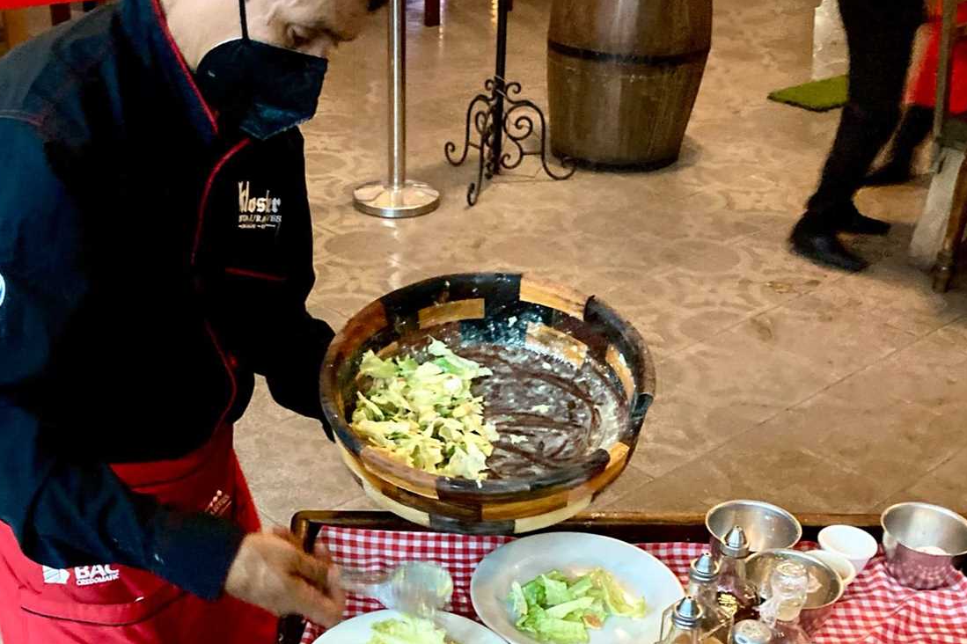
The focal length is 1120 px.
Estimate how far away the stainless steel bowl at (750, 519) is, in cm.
160.1
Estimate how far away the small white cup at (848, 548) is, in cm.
158.0
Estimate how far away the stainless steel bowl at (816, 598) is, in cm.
144.1
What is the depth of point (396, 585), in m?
1.437
